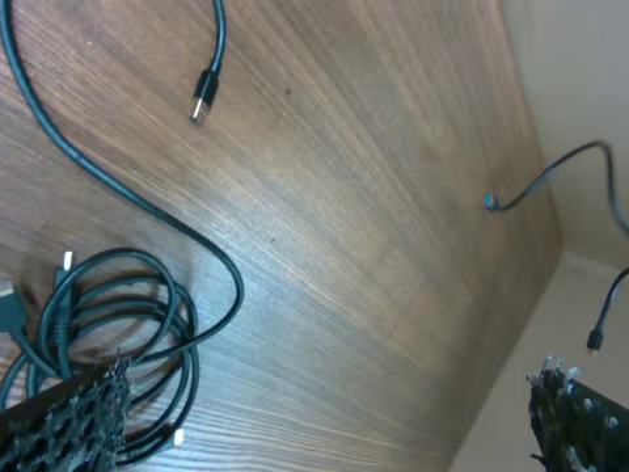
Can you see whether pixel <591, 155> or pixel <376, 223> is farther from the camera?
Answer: Of pixel <591, 155> and pixel <376, 223>, the more distant from the viewpoint is pixel <591, 155>.
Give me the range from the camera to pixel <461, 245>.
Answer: Measured from the camera, pixel <461, 245> is 0.58 m away.
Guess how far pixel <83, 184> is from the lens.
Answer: In this image, the depth of pixel <83, 184> is roughly 0.25 m.
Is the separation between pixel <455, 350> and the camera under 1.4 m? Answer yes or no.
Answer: Yes.
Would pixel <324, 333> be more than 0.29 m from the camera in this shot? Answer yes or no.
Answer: Yes.
